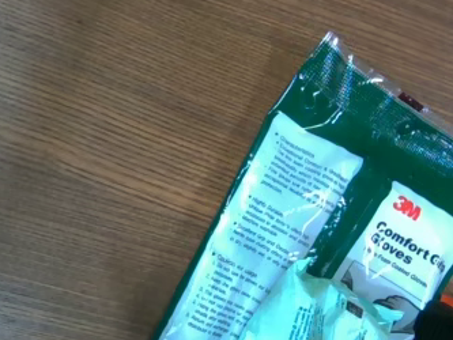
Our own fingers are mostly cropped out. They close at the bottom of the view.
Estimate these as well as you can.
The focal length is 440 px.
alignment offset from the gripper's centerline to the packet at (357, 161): 9.0 cm to the right and 2.2 cm down.
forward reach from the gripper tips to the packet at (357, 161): 13.7 cm.
